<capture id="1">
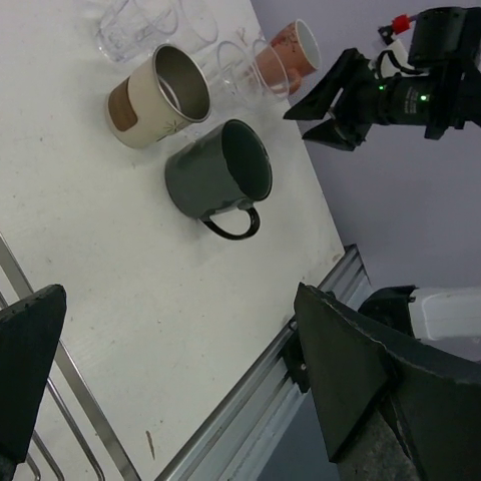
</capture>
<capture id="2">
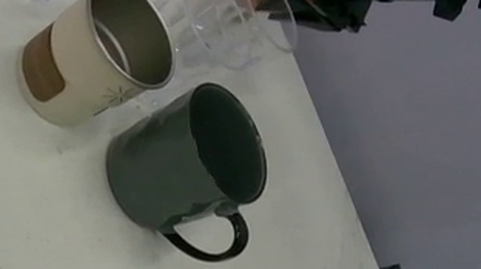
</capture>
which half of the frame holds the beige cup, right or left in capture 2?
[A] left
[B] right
A
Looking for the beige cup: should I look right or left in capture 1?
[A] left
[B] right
A
